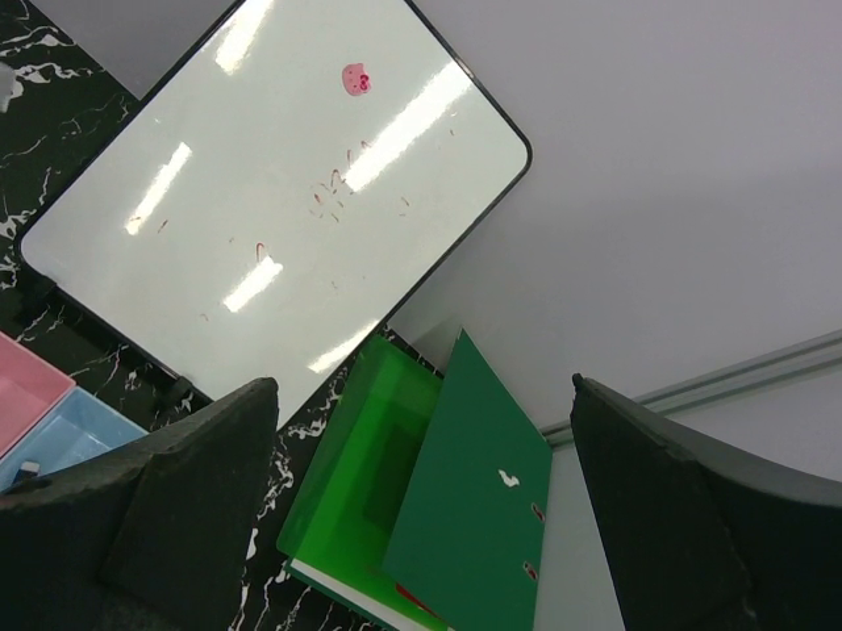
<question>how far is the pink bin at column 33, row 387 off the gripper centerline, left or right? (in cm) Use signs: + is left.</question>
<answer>32.1</answer>
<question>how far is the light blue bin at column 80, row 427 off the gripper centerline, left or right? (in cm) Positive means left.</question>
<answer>29.8</answer>
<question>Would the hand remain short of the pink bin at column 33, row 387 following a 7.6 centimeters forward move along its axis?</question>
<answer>Yes</answer>
